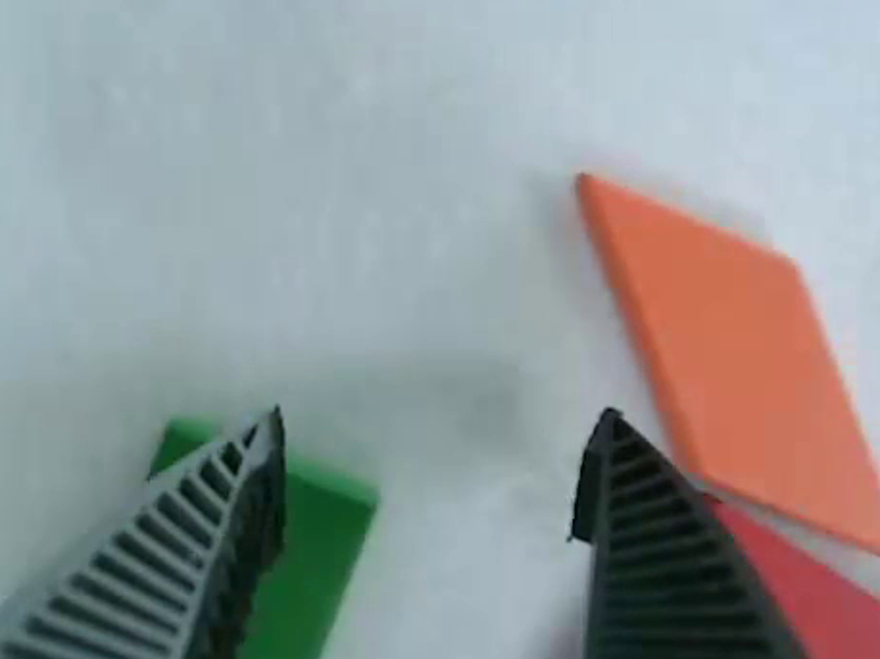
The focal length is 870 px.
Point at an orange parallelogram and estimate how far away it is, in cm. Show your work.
Position in the image: (727, 377)
Edges: (657, 403), (825, 337)
Apparent size = √((825 - 657)² + (403 - 337)²) = 180 px
Physical size ≈ 2.6 cm
Depth = focal length × physical size / apparent size = 870 × 2.6 / 180 = 12.6 cm
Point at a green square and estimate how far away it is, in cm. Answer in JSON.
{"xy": [306, 567], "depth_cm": 13.5}
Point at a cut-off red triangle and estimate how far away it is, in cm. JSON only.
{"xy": [873, 633], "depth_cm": 12.7}
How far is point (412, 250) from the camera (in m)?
0.142
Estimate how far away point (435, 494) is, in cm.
14.0
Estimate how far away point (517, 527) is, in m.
0.139
